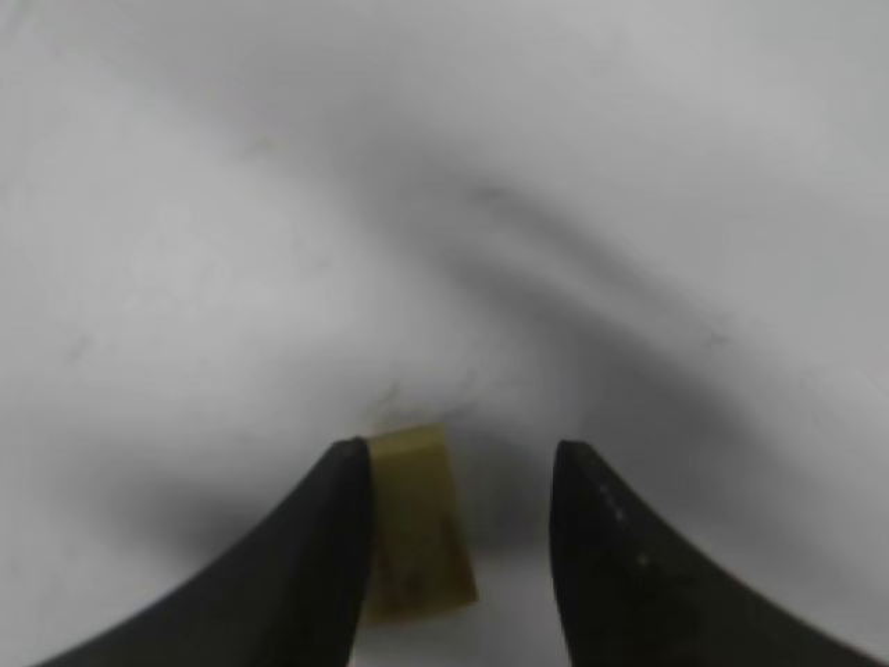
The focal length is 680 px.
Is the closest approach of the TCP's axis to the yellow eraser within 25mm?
Yes
